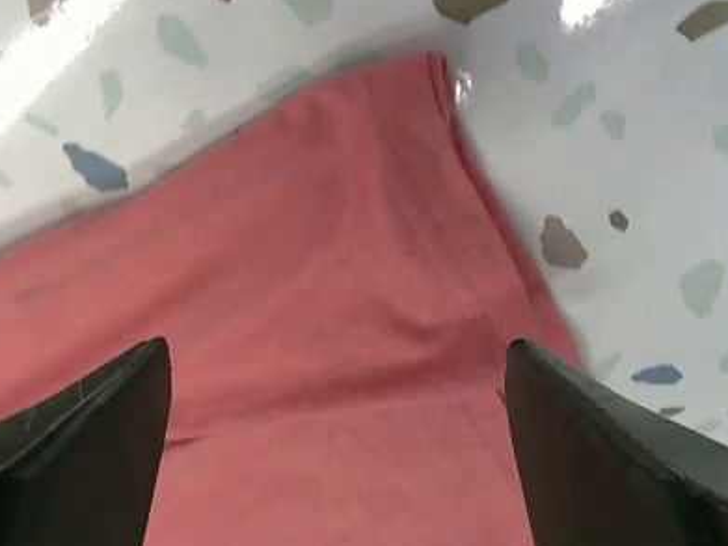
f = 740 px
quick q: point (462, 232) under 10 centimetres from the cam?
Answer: No
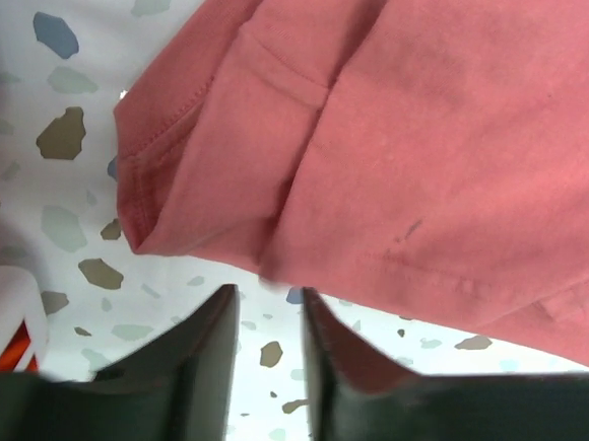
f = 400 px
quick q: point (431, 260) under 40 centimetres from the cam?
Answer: Yes
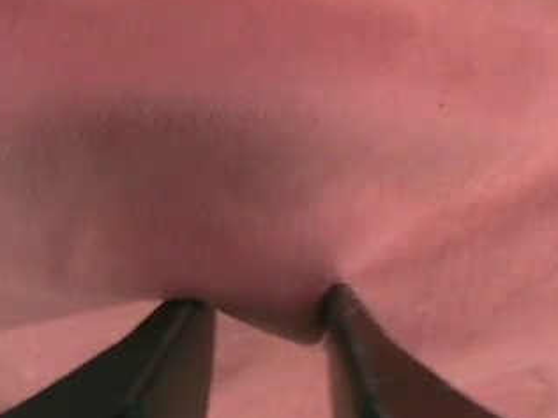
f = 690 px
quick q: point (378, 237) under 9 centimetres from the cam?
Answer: No
